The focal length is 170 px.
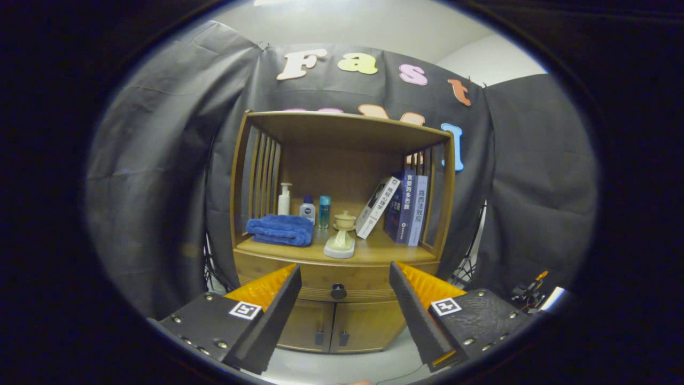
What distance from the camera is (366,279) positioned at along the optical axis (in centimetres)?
38.0

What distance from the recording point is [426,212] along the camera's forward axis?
505mm

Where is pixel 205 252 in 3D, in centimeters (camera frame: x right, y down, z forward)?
(-73.5, 31.3, 65.1)

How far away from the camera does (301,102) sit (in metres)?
0.748

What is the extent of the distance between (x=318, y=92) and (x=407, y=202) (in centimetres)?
77.1

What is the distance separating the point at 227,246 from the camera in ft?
2.290

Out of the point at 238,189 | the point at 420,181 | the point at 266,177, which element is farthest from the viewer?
the point at 266,177

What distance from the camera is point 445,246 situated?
86.9cm

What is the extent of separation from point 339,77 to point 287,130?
0.633 m

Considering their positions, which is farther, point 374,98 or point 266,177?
point 374,98

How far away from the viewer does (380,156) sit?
0.727 m

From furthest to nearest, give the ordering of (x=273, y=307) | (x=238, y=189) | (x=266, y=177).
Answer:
(x=266, y=177) → (x=238, y=189) → (x=273, y=307)

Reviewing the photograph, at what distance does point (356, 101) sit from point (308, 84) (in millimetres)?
303

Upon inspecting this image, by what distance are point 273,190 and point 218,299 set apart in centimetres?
64.0

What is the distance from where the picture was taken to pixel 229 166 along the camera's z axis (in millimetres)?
682

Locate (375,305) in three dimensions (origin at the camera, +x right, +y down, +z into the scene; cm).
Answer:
(7.9, 33.3, 39.3)

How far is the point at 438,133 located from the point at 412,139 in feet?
0.324

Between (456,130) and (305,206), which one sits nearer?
(305,206)

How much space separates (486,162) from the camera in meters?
0.853

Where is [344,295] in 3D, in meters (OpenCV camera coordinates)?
(-0.004, 0.257, 0.351)

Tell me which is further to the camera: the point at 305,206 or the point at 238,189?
the point at 305,206

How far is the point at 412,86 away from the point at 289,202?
102.5 cm

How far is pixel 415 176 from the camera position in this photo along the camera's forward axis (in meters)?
0.528
